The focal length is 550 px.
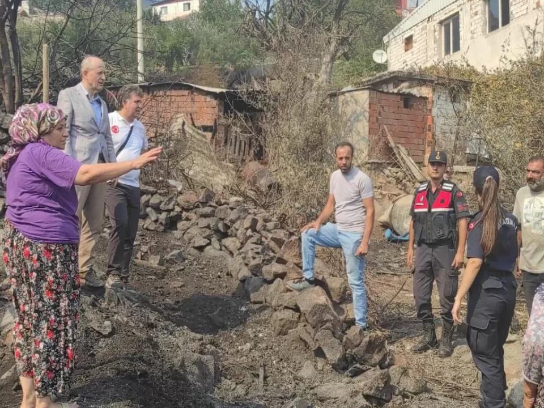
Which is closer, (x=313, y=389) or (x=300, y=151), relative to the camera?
(x=313, y=389)

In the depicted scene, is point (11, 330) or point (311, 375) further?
point (311, 375)

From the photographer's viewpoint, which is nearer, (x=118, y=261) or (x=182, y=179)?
(x=118, y=261)

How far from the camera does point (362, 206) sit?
5.22 m

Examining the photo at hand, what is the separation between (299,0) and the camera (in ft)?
68.2

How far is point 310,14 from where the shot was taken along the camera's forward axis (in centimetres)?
2034

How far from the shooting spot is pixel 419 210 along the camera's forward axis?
16.9 feet

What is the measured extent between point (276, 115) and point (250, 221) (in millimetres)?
3327

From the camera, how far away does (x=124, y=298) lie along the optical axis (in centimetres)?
479

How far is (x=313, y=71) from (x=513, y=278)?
26.5 feet

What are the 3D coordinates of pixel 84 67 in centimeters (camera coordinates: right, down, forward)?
(-148, -108, 432)

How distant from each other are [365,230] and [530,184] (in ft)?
4.83

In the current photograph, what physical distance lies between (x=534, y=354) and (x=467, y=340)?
1233 millimetres

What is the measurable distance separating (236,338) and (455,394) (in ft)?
6.79

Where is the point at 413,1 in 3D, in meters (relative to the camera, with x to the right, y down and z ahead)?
(8.43, -12.03, 32.38)

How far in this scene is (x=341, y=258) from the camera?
7.54 meters

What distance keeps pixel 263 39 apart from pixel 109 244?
45.3 feet

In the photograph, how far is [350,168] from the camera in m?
5.32

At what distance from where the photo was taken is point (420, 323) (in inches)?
253

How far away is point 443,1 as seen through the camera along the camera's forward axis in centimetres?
2106

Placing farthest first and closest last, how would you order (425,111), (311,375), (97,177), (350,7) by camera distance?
(350,7), (425,111), (311,375), (97,177)

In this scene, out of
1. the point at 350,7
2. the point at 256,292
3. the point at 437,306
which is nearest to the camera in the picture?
the point at 256,292

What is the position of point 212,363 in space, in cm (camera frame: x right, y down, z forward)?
(-49, 131, 448)
